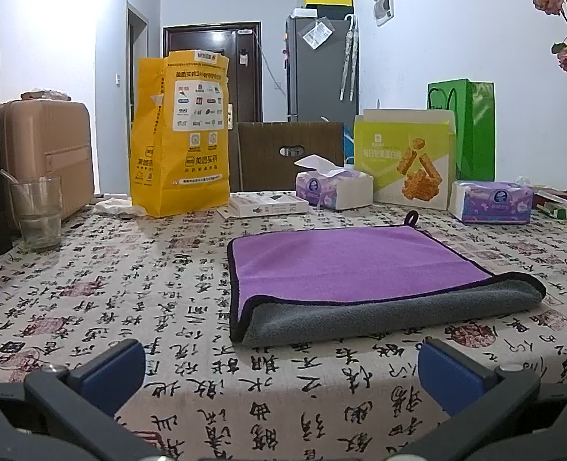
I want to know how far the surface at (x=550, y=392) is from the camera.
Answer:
Depth: 7.9 cm.
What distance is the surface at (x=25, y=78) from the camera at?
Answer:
263.1 cm or so.
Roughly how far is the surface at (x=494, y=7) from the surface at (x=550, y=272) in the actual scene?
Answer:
Roughly 120.9 cm.
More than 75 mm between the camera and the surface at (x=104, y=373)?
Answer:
Yes.
